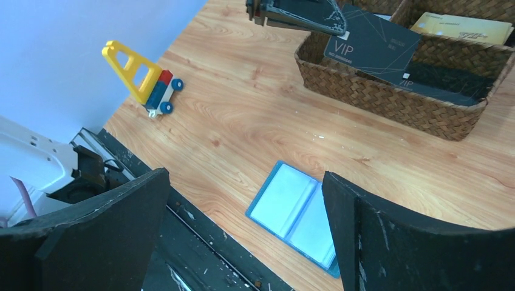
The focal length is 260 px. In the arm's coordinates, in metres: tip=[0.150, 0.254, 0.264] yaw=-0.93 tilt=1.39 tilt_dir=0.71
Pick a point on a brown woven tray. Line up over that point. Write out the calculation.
Brown woven tray: at (442, 118)
Spot straight below the gripper: (318, 238)
Error right in the picture ≈ 0.174 m
Error up in the picture ≈ 0.127 m
Picture right, in the arm's axes = (cos(yaw), sin(yaw)) = (cos(-0.93), sin(-0.93)) = (0.598, -0.802)
Picture up, in the arm's axes = (-sin(yaw), cos(yaw)) = (0.802, 0.598)
Move = error right · picture right + error up · picture up = 0.174 · (0.598, -0.802) + 0.127 · (0.802, 0.598) = (0.206, -0.064) m
Target = tip + move = (0.150, 0.254) + (0.206, -0.064) = (0.356, 0.190) m
Length of the move = √(0.206² + (-0.064)²) = 0.216 m
Lined up before moving (within 0.02 m)? 0.216 ≥ 0.02, so no
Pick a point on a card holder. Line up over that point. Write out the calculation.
Card holder: at (286, 208)
Spot straight below the gripper: (318, 238)
Error right in the picture ≈ -0.042 m
Error up in the picture ≈ 0.045 m
Picture right, in the arm's axes = (cos(yaw), sin(yaw)) = (cos(-0.93), sin(-0.93)) = (0.598, -0.802)
Picture up, in the arm's axes = (-sin(yaw), cos(yaw)) = (0.802, 0.598)
Move = error right · picture right + error up · picture up = -0.042 · (0.598, -0.802) + 0.045 · (0.802, 0.598) = (0.011, 0.061) m
Target = tip + move = (0.150, 0.254) + (0.011, 0.061) = (0.161, 0.315) m
Length of the move = √(0.011² + 0.061²) = 0.062 m
Lined up before moving (within 0.02 m)? 0.062 ≥ 0.02, so no
